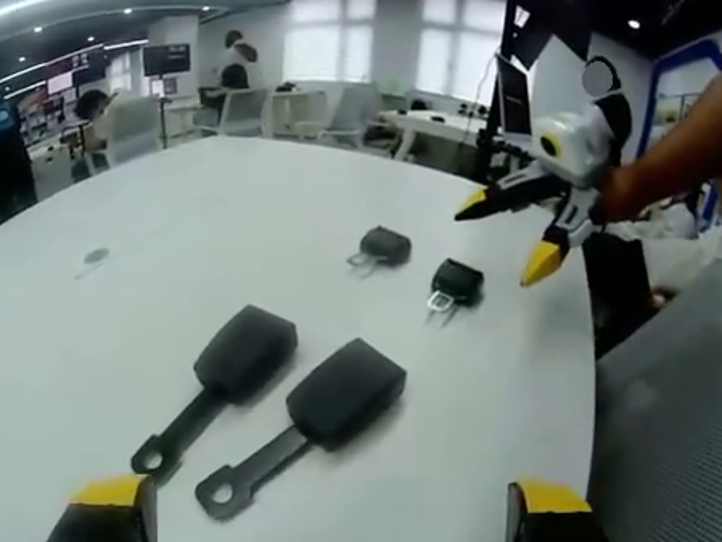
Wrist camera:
**What distance separates the spot at pixel [344, 174] from the camera?
a: 0.729 metres
b: 0.361 metres**
a

**Give the depth of the spot at pixel [486, 414] relative to the camera.
a: 0.237 metres
b: 0.161 metres
c: 0.110 metres
d: 0.348 metres**
a

**Out of the spot at pixel [542, 213] and the spot at pixel [113, 105], which one is the farther away?
a: the spot at pixel [113, 105]
b: the spot at pixel [542, 213]**
a

**Tell me the distance between the spot at pixel [536, 409] and the spot at pixel [542, 213].
a: 0.302 metres
b: 0.581 metres**
b

**Depth to the spot at pixel [536, 409], please.
a: 0.397 metres
b: 0.243 metres
c: 0.648 metres
d: 0.149 metres**
b

